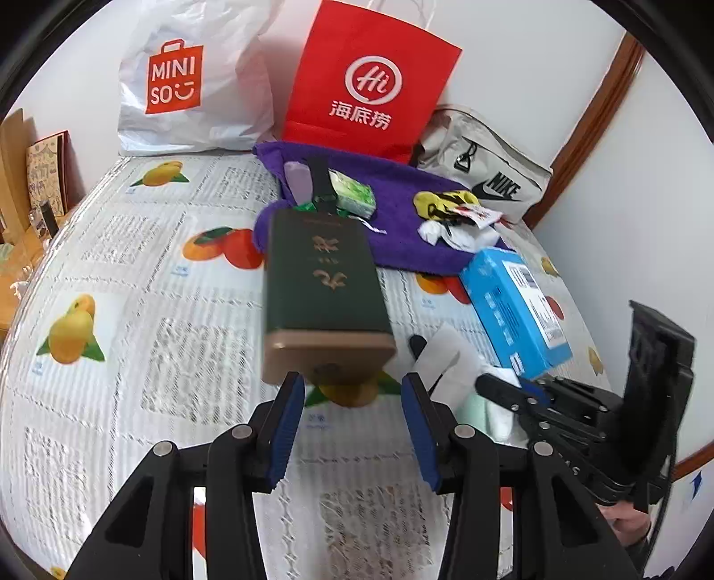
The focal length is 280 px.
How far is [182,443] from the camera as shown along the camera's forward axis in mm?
135

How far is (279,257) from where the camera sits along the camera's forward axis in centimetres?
17.0

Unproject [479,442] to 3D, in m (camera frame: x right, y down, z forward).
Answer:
(0.038, 0.040, 0.070)

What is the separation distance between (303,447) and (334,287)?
10.8 cm

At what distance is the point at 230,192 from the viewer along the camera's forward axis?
0.930 ft

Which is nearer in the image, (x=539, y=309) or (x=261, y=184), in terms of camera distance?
(x=539, y=309)

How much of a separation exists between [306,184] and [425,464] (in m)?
0.317

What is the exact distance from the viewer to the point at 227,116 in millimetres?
270

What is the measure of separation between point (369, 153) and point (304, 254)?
13.08 inches

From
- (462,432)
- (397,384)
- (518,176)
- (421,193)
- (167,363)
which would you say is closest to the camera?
(462,432)

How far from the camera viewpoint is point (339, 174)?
30.4 cm

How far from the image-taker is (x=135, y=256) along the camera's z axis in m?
0.193

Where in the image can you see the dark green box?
(321, 285)

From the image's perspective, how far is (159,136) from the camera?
253 millimetres

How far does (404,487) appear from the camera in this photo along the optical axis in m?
0.167

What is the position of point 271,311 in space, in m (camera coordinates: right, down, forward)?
(-0.046, 0.001, 0.149)

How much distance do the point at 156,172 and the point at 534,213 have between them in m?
0.925

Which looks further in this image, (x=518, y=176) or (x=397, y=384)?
(x=518, y=176)
